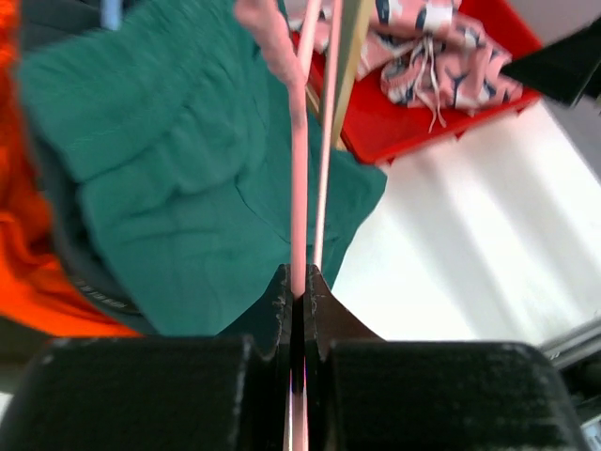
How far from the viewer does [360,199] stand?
54.7 centimetres

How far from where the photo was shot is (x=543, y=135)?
0.69m

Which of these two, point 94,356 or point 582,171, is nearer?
point 94,356

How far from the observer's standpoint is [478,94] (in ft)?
2.11

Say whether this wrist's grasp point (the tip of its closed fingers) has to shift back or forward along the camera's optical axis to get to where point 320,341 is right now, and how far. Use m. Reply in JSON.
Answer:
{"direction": "back", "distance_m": 0.076}

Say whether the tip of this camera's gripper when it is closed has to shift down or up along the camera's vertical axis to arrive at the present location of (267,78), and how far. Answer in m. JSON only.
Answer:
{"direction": "up", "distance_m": 0.183}

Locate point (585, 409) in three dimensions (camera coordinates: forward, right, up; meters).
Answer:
(0.511, 0.407, -0.250)

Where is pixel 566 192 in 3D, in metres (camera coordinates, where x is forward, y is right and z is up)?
(0.648, 0.485, 0.074)

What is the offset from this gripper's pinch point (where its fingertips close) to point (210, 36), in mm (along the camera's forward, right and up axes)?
(90, -57, 149)

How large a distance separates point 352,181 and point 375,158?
6.6 centimetres

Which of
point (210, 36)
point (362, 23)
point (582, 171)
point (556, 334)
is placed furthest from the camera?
point (582, 171)

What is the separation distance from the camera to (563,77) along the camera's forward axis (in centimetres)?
30.1

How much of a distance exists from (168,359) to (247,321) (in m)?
0.06

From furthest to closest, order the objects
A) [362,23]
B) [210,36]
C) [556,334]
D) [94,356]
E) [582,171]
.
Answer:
[582,171] → [556,334] → [362,23] → [210,36] → [94,356]

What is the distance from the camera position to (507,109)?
63.0 cm

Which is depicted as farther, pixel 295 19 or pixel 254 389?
pixel 295 19

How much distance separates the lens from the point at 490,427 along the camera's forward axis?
0.03m

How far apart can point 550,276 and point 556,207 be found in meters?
0.13

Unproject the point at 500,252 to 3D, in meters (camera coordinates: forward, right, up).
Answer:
(0.602, 0.335, -0.032)

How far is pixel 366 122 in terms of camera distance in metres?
0.66

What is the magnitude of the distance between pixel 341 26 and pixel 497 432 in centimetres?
43.5

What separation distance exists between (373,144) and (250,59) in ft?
1.17

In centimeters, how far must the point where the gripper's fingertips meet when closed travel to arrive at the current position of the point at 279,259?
26.7

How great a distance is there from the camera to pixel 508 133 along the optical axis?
2.238 feet

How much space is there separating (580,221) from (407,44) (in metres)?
0.44

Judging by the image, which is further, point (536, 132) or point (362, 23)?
point (536, 132)

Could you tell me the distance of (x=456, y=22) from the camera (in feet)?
2.00
